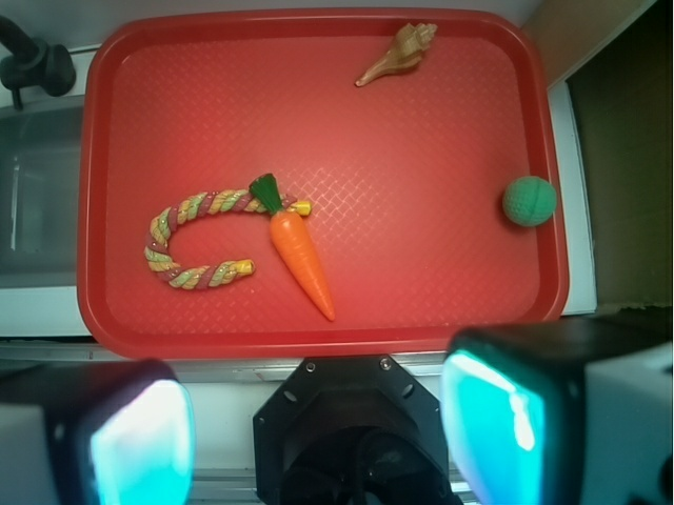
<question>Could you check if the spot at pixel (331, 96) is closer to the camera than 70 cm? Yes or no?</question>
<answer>yes</answer>
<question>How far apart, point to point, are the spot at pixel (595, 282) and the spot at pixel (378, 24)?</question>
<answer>Around 31.9 cm, point to point.</answer>
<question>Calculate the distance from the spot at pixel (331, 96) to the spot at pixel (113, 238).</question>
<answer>roughly 23.2 cm</answer>
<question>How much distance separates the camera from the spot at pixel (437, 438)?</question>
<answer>25.8 cm, roughly.</answer>
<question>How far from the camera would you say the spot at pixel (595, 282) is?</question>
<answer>That's 31.6 cm.</answer>
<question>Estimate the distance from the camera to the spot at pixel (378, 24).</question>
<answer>About 31.2 cm.</answer>
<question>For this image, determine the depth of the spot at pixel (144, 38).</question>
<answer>Estimated at 31.2 cm.</answer>
